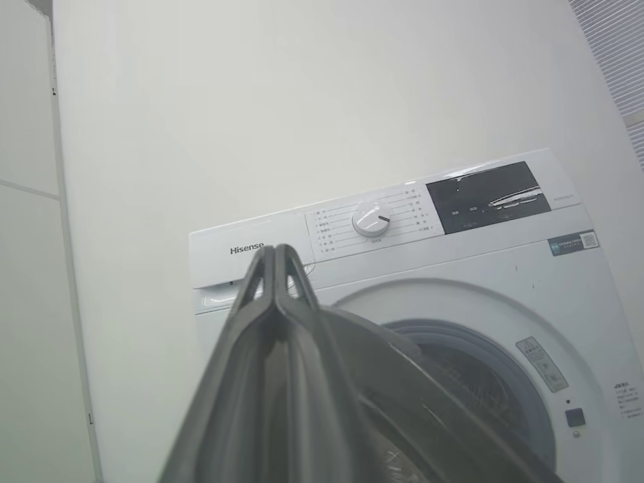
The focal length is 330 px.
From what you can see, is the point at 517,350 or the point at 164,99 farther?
the point at 164,99

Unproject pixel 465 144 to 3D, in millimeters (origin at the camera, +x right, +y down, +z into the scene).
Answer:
(474, -322, 1117)

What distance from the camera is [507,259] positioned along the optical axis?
0.488 m

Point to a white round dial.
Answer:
[369,219]

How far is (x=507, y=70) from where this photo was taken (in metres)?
1.144

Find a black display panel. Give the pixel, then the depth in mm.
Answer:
(489, 198), 513 mm

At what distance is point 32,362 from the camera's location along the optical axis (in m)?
0.891

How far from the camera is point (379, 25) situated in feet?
3.959

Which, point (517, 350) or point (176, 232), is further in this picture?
point (176, 232)

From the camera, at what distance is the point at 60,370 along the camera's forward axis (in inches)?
38.62

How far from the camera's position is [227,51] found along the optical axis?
1.244 m

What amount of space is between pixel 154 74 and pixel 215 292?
119.5cm

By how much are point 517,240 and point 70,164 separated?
1.534 m

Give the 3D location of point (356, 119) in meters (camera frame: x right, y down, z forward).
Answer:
(0.120, -0.434, 1.163)

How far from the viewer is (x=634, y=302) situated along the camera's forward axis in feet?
3.372

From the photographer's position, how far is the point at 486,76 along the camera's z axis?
1.147 meters

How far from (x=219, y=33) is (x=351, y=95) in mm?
613

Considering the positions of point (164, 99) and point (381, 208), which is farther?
point (164, 99)

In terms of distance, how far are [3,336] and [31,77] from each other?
3.331 feet
